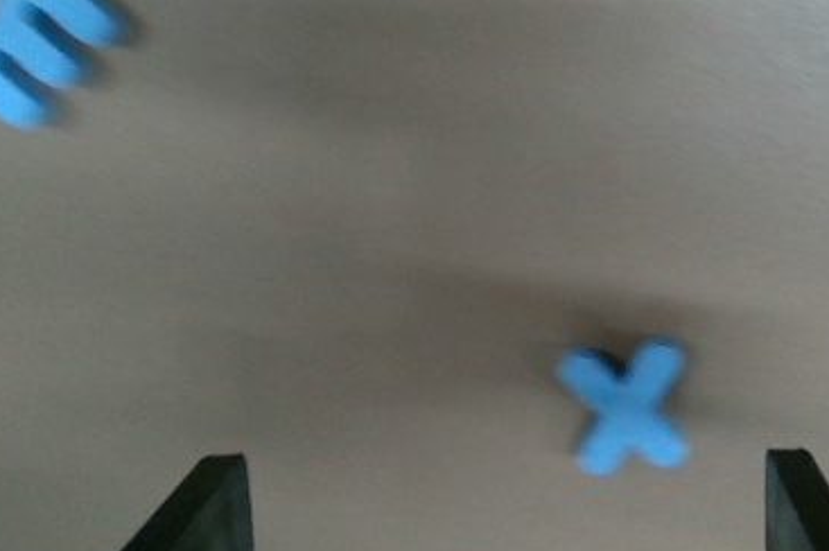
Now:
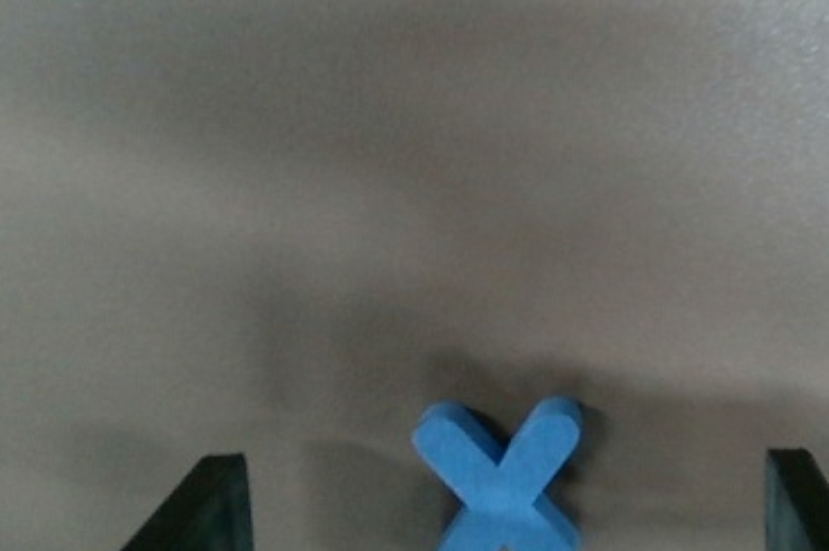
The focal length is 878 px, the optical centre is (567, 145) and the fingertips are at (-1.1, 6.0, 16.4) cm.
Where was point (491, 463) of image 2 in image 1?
[613, 386]
